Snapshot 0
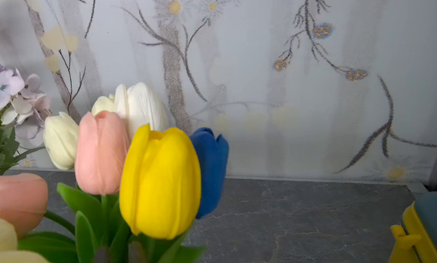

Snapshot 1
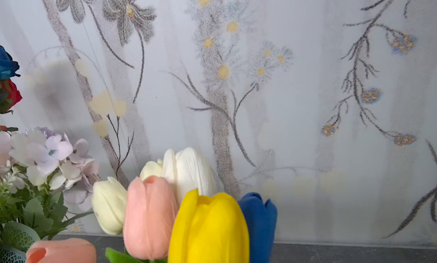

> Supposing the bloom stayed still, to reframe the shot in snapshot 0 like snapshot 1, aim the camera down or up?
up
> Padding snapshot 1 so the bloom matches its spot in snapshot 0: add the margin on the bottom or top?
bottom
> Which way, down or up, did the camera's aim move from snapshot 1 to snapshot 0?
down
